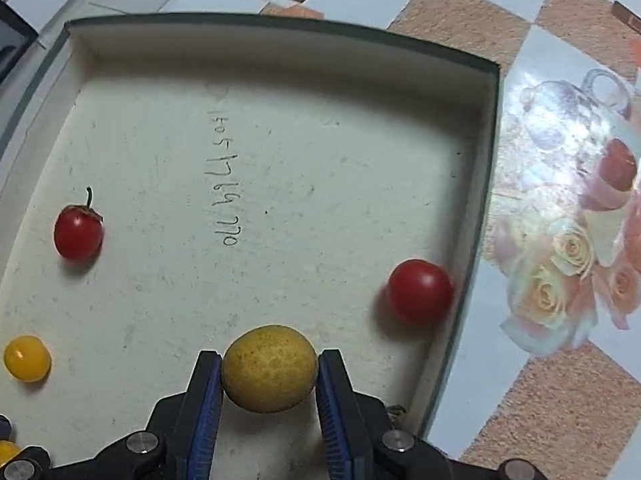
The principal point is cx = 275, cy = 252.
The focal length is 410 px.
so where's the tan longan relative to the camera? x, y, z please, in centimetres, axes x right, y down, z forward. 0.1, 2.9, 10.8
